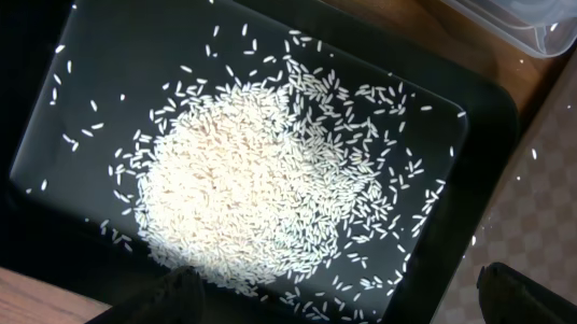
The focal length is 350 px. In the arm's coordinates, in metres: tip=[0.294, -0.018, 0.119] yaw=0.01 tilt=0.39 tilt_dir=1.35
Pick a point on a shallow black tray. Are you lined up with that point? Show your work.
Shallow black tray: at (69, 261)
Going straight down, the gripper lands at: (318, 198)
Error right in the picture ≈ -0.142 m
Error up in the picture ≈ -0.032 m
Picture right, in the arm's axes = (cos(yaw), sin(yaw)) = (cos(0.01), sin(0.01)) = (1.000, 0.010)
Picture up, in the arm's axes = (-sin(yaw), cos(yaw)) = (-0.010, 1.000)
Move = error right × picture right + error up × picture up = -0.142 × (1.000, 0.010) + (-0.032) × (-0.010, 1.000) = (-0.142, -0.033) m
Goal = tip + move = (0.294, -0.018) + (-0.142, -0.033) = (0.152, -0.051) m
Distance to move = √((-0.142)² + (-0.033)²) = 0.146 m
Lined up (within 0.02 m)? 0.146 ≥ 0.02, so no
